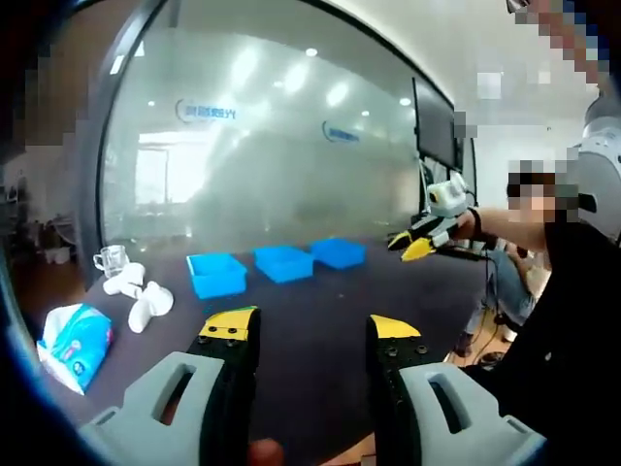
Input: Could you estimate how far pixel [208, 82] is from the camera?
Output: 55.7 centimetres from the camera.
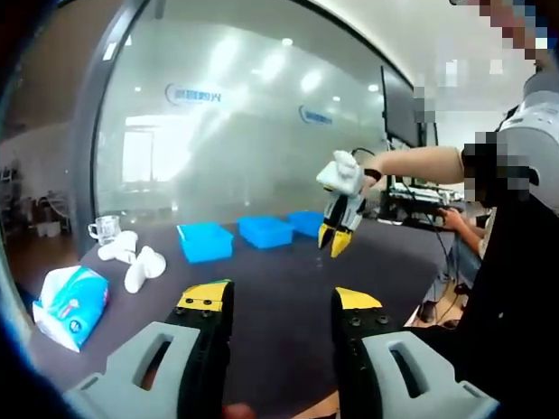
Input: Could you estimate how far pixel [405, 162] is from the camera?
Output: 31.4 centimetres from the camera.
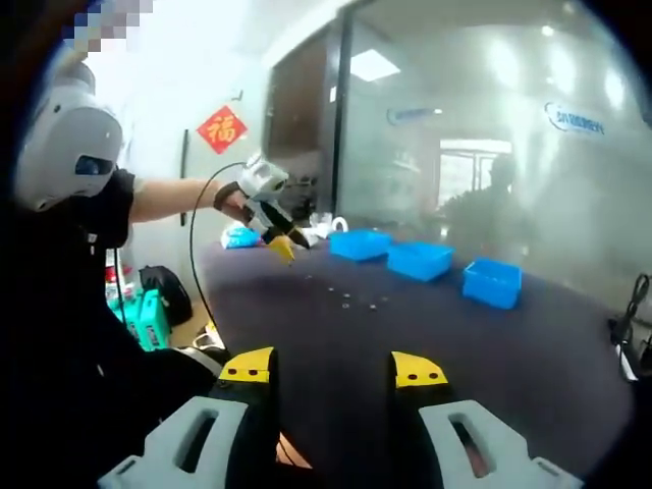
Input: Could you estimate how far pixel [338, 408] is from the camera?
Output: 14.2 centimetres from the camera.
